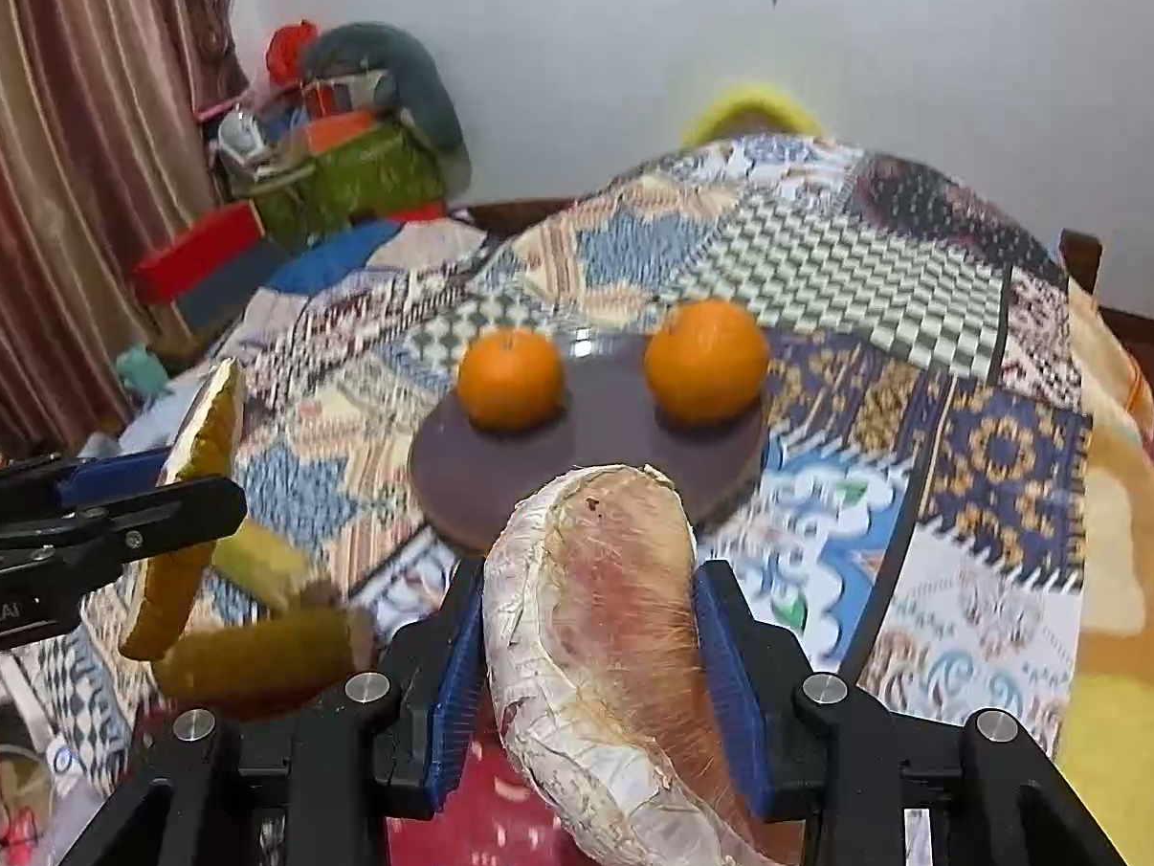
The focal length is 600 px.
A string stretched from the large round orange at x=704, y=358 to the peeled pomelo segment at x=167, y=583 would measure 10 inches.
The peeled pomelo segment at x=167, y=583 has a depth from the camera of 6 inches.
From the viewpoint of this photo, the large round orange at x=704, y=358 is 11 inches away.
